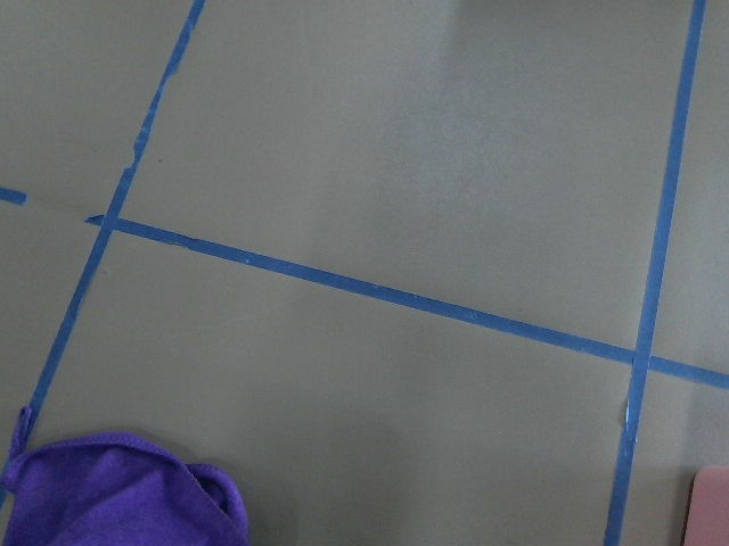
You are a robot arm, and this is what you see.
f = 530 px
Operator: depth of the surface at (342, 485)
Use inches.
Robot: 14.0 in
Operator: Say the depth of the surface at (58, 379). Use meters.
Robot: 0.379 m
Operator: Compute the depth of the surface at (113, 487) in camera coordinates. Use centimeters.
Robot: 35.3 cm
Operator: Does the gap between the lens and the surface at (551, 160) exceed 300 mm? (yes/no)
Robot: yes
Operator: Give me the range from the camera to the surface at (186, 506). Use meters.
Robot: 0.349 m
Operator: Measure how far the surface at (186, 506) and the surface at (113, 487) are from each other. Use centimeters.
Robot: 5.2 cm
